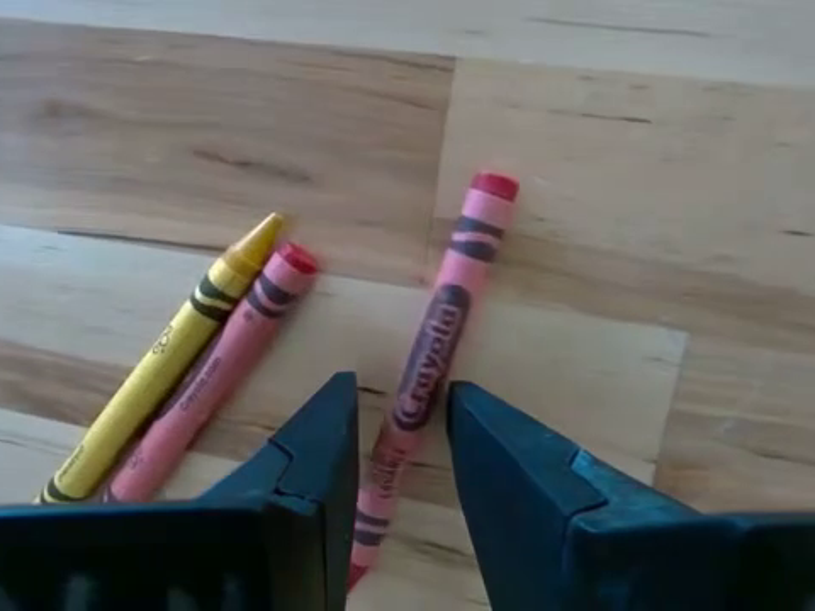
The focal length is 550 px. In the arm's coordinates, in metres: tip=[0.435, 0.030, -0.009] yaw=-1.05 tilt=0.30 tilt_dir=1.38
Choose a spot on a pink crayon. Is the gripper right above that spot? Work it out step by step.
Pink crayon: pixel (428, 358)
Going straight down, the gripper lands at: (419, 399)
Error right in the picture ~ 0.001 m
Error up in the picture ~ 0.008 m
Picture right, in the arm's axes = (cos(yaw), sin(yaw)) = (cos(-1.05), sin(-1.05)) = (0.498, -0.867)
Picture up, in the arm's axes = (-sin(yaw), cos(yaw)) = (0.867, 0.498)
Move = error right * picture right + error up * picture up = 0.001 * (0.498, -0.867) + 0.008 * (0.867, 0.498) = (0.007, 0.003) m
Target = tip + move = (0.435, 0.030) + (0.007, 0.003) = (0.442, 0.033) m
Length of the move = sqrt(0.007**2 + 0.003**2) = 0.008 m
Lined up (within 0.02 m)? 0.008 < 0.02, so yes
